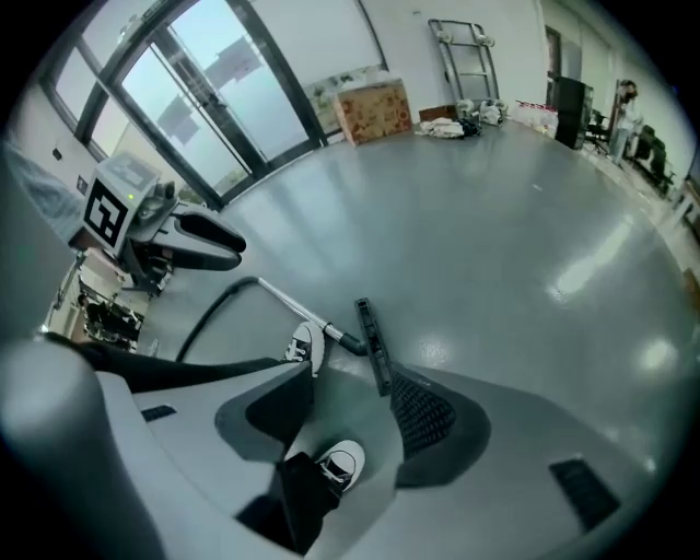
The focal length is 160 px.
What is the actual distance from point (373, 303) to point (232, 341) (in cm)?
60.7

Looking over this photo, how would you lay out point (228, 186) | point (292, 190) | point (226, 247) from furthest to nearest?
point (228, 186) > point (292, 190) > point (226, 247)

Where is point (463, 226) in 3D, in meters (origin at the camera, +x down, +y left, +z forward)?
(-0.209, -0.396, 0.497)

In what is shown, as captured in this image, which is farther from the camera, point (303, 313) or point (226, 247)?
point (303, 313)

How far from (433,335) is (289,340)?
432mm

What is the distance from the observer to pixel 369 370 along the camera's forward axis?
1.276 feet

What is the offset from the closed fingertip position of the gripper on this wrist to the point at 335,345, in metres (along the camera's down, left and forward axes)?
(0.115, 0.037, 0.345)

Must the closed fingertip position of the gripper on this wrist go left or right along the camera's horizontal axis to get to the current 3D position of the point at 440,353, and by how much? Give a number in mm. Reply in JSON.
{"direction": "right", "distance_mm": 222}

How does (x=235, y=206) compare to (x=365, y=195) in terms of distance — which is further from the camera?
(x=235, y=206)

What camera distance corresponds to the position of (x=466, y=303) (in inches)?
15.11

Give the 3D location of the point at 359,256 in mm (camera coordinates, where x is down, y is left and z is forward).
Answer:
(-105, -30, 580)

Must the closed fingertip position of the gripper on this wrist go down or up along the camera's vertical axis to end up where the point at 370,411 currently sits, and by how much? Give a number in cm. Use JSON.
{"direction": "down", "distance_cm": 24.8}

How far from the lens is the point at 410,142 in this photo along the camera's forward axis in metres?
0.989

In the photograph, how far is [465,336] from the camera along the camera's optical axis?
0.348 metres

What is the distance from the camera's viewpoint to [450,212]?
1.796 ft

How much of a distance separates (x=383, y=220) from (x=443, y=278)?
13.43 inches

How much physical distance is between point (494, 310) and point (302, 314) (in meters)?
0.553

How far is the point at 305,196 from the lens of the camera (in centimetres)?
98.2

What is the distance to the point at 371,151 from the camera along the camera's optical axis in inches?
42.49

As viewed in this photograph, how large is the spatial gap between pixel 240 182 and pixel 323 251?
191.9 centimetres

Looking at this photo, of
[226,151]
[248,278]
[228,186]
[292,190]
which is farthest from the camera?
[228,186]

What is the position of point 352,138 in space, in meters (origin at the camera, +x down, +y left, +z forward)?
(-1.331, -0.018, 1.193)

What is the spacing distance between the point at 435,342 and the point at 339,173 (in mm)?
1159

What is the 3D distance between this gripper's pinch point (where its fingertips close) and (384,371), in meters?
0.309

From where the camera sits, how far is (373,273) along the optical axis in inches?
20.70

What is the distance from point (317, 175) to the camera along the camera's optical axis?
112.1cm

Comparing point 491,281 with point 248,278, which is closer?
point 491,281
